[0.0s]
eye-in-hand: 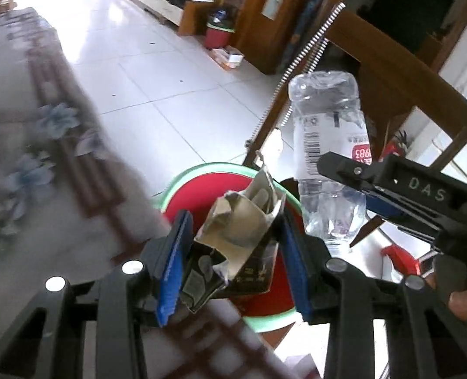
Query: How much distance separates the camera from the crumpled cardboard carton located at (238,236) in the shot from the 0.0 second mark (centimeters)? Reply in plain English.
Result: 10.8 centimeters or so.
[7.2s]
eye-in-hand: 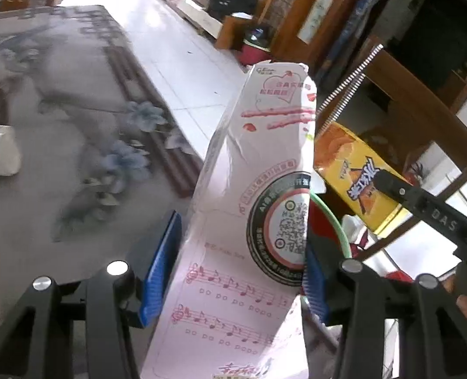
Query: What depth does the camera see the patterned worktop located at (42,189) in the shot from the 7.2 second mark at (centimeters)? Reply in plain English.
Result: 22.4 centimeters.
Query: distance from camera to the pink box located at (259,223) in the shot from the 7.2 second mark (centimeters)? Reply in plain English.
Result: Roughly 9.5 centimeters.
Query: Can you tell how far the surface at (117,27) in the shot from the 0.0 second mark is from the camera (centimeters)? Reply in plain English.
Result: The camera is 197.4 centimeters from the surface at (117,27) in the shot from the 0.0 second mark.
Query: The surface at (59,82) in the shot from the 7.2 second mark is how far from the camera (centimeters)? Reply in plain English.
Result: Around 31.7 centimeters.
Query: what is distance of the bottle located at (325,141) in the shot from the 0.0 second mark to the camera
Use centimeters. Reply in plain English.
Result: It's 19.4 centimeters away.
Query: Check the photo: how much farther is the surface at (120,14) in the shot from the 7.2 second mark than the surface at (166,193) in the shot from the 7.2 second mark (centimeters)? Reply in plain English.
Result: That's about 191.4 centimeters.
